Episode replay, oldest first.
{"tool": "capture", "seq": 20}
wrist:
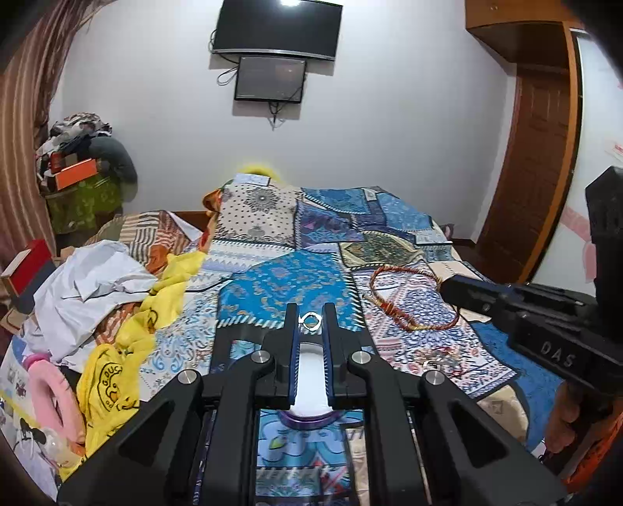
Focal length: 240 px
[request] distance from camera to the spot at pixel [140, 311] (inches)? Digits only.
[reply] 16.7
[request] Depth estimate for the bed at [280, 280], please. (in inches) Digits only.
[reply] 15.9
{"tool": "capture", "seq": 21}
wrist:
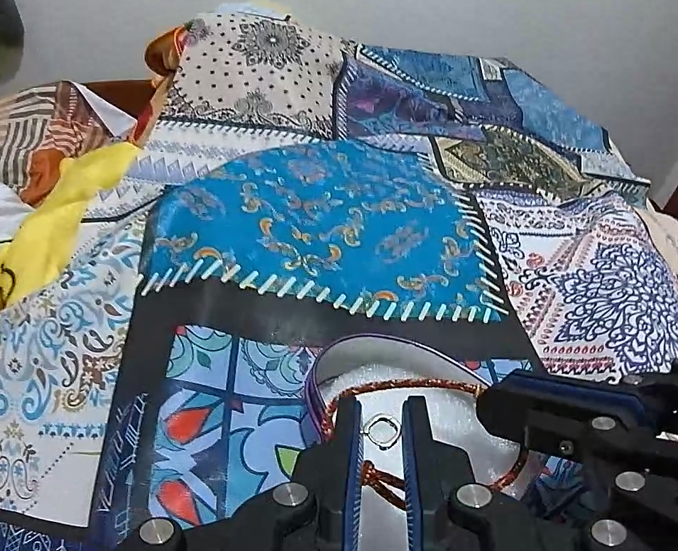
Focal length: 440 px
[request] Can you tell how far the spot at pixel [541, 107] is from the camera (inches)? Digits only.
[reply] 27.9
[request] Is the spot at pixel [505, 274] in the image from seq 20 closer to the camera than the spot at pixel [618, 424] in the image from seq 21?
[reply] no
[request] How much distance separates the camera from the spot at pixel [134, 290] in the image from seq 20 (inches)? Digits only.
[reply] 20.3
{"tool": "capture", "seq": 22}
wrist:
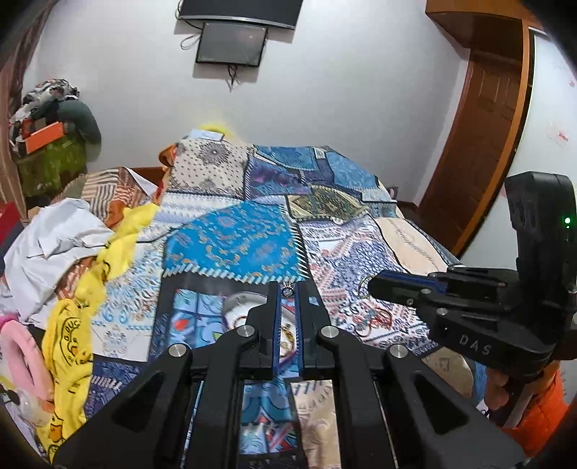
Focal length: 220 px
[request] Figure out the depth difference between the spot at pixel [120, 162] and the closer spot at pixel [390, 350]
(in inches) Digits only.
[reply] 44.8
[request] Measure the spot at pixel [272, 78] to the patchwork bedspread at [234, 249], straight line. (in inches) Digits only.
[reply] 52.3
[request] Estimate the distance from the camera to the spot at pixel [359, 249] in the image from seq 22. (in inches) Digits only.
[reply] 13.8
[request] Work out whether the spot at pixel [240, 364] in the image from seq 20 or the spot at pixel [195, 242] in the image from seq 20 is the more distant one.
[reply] spot at pixel [195, 242] in the image from seq 20
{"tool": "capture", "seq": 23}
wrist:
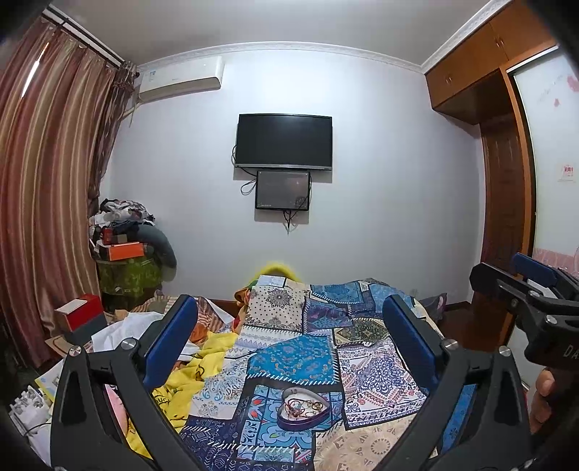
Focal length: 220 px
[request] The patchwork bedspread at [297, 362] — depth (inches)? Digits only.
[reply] 19.7
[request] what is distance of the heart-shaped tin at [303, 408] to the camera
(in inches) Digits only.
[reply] 12.8
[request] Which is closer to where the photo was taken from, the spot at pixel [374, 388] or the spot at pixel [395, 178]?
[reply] spot at pixel [374, 388]
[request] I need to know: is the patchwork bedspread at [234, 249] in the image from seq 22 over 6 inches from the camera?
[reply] yes
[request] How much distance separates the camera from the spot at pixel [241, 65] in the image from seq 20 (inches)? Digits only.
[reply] 40.2
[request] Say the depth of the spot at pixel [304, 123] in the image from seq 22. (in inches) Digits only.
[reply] 56.8
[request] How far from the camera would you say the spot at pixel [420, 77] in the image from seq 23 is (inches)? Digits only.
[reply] 62.1
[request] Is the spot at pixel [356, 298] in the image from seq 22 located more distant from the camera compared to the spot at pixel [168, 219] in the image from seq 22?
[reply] no
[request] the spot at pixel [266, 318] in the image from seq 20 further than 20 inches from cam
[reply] no
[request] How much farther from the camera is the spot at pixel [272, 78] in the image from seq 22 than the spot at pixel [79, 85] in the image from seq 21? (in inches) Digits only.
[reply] 18.0
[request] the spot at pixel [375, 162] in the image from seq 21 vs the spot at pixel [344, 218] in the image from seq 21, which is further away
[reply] spot at pixel [375, 162] in the image from seq 21
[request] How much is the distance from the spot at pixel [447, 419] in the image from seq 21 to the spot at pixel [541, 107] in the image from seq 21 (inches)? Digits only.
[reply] 28.8
